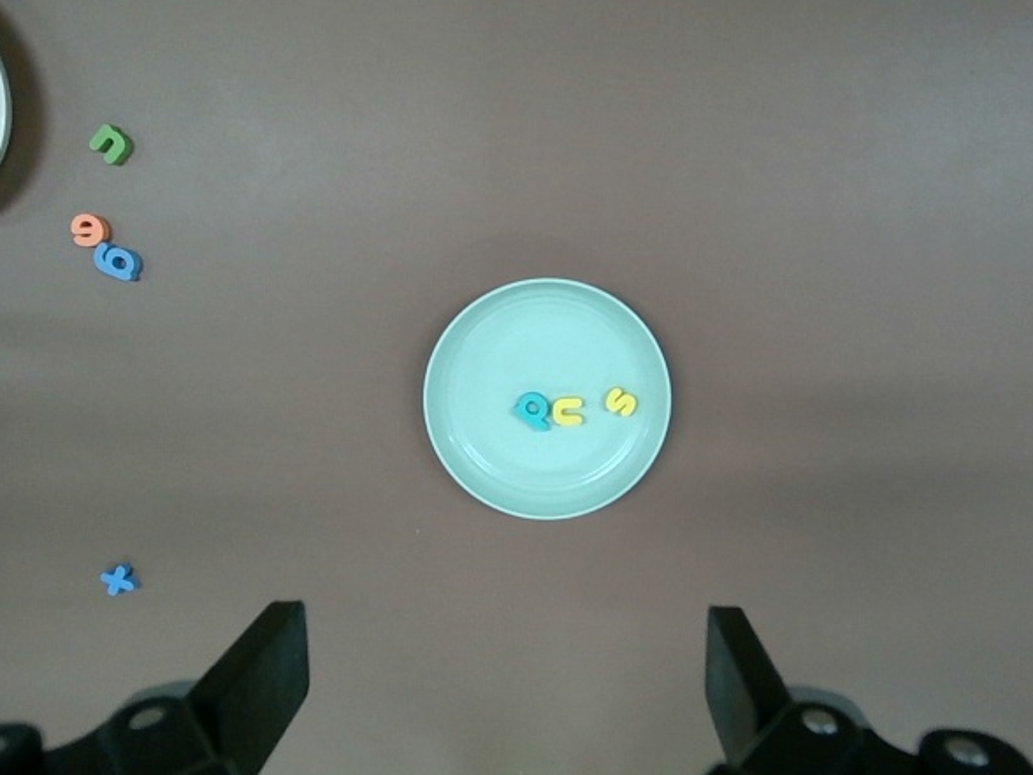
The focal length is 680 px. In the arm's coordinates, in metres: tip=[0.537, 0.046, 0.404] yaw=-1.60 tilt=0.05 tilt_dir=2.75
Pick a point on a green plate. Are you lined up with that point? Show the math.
Green plate: pixel (501, 459)
Where the gripper would land: (548, 367)
Gap right in the picture ≈ -0.040 m
Gap up in the picture ≈ -0.078 m
Picture right, in the arm's axes = (cos(yaw), sin(yaw)) = (cos(-1.60), sin(-1.60)) = (-0.029, -1.000)
Picture up, in the arm's axes = (-sin(yaw), cos(yaw)) = (1.000, -0.029)
Move = gap right * picture right + gap up * picture up = -0.040 * (-0.029, -1.000) + (-0.078) * (1.000, -0.029) = (-0.077, 0.042) m
Goal = tip + move = (0.537, 0.046) + (-0.077, 0.042) = (0.460, 0.088) m
Length of the move = sqrt((-0.077)^2 + 0.042^2) = 0.088 m
Lined up (within 0.02 m)? 0.088 >= 0.02, so no
